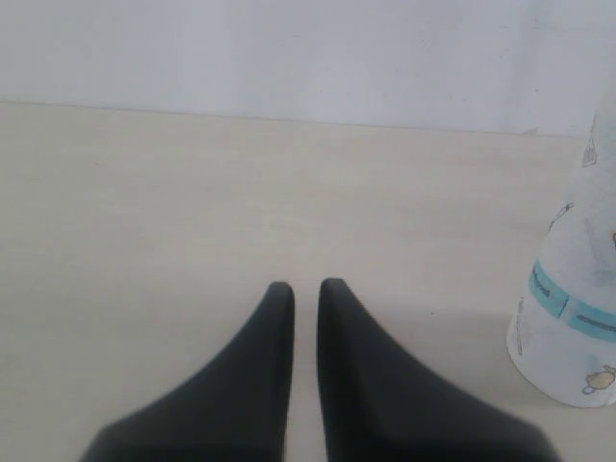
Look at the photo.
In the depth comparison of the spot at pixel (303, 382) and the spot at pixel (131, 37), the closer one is the spot at pixel (303, 382).
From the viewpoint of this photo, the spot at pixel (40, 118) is sixty-five centimetres away.
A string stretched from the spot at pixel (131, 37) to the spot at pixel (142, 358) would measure forty-seven centimetres.
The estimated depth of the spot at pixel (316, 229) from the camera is forty-seven centimetres.
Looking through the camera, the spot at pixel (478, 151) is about sixty-four centimetres away.
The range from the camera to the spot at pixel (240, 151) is sixty centimetres.
